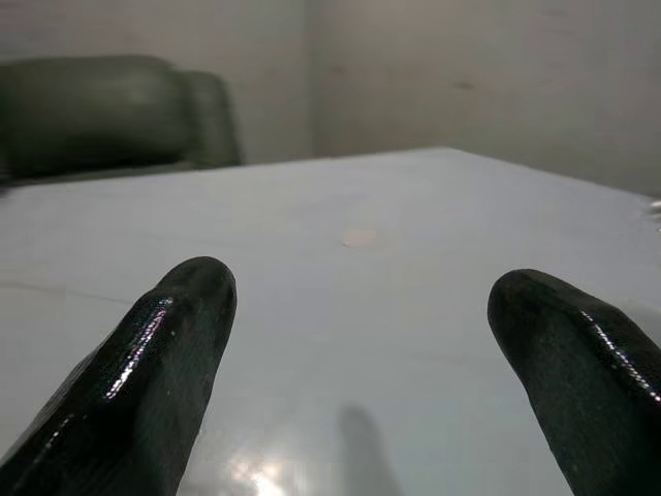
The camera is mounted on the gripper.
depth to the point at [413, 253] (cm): 38.1
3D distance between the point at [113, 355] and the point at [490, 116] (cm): 94.8
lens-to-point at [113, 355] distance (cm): 6.2
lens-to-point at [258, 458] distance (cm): 18.4
